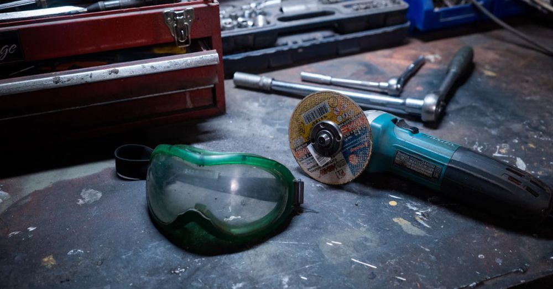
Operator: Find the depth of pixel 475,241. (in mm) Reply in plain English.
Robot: The camera is 737 millimeters from pixel 475,241.
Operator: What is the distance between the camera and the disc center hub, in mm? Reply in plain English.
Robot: Its depth is about 784 millimeters.
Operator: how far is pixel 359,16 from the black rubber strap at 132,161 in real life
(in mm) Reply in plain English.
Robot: About 554 millimeters apart.
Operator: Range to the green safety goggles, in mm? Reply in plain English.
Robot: It's about 733 millimeters away.
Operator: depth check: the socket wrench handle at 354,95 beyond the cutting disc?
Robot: Yes.
